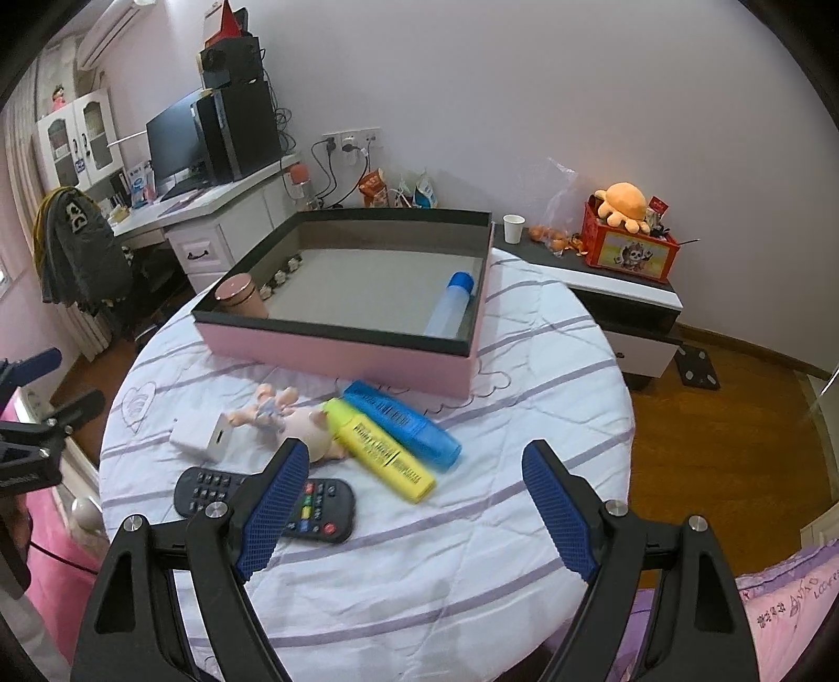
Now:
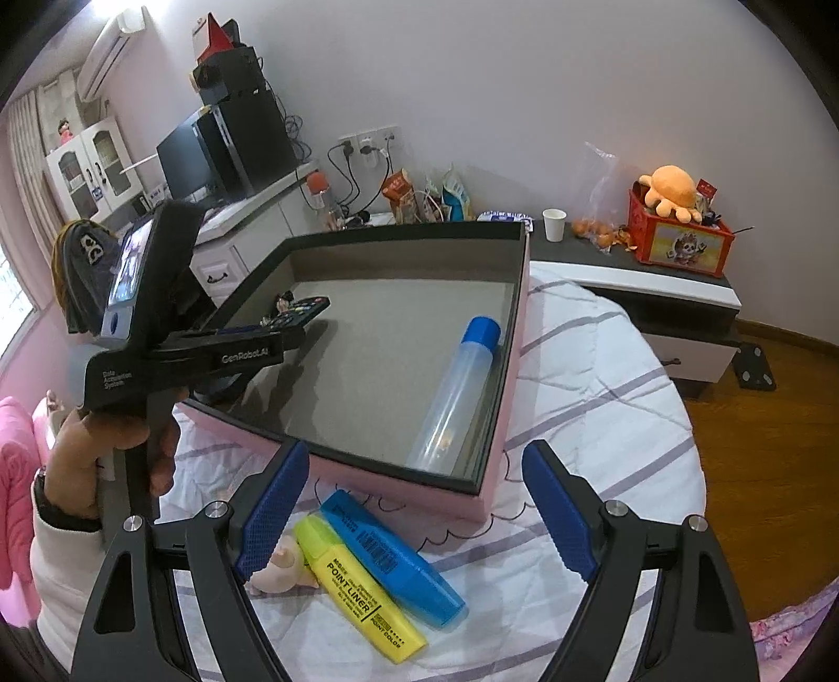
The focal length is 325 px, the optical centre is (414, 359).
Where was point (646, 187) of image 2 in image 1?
[600, 200]
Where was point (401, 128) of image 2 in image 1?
[383, 131]
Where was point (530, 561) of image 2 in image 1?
[503, 422]
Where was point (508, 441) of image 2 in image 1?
[479, 350]
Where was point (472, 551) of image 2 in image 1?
[460, 415]
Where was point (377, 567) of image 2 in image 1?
[394, 424]
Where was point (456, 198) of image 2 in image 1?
[427, 198]
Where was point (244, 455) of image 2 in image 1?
[267, 369]
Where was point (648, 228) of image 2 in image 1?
[599, 236]
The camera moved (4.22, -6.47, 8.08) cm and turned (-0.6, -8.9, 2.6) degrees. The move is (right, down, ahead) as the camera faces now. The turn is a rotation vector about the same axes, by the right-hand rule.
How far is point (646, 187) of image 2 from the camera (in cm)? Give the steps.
Same point in image 1: (600, 200)
Lens distortion: too large to triangulate
Depth ≈ 67.1 cm
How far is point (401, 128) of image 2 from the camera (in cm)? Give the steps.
Same point in image 1: (383, 131)
Lens distortion: too large to triangulate
Depth ≈ 89.3 cm
